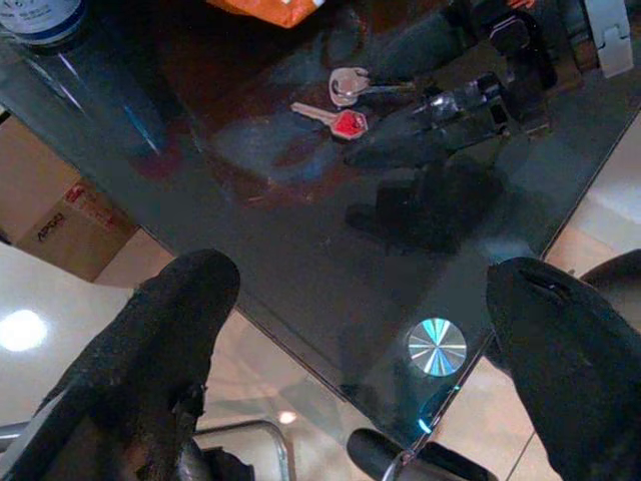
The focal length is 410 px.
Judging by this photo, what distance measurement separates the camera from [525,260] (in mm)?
89

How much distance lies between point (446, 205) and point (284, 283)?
0.102m

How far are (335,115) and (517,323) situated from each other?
0.648ft

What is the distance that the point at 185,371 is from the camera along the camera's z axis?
0.072 m

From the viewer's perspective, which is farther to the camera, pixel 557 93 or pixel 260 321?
pixel 260 321

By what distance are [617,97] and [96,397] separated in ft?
1.015

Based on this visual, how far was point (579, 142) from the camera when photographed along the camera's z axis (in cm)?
24.2

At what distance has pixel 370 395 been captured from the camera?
0.206 metres

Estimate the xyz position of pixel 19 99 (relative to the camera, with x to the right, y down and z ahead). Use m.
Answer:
(-0.214, -0.098, 0.278)

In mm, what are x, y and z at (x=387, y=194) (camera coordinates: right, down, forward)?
(36, -26, 236)

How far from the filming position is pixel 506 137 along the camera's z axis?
0.801ft

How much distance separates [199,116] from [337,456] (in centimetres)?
63.8

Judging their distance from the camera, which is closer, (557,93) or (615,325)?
(615,325)

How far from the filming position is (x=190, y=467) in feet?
1.007

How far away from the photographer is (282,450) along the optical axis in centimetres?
69.5

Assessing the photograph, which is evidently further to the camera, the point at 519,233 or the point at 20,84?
the point at 20,84

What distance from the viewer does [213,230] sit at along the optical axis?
0.765ft
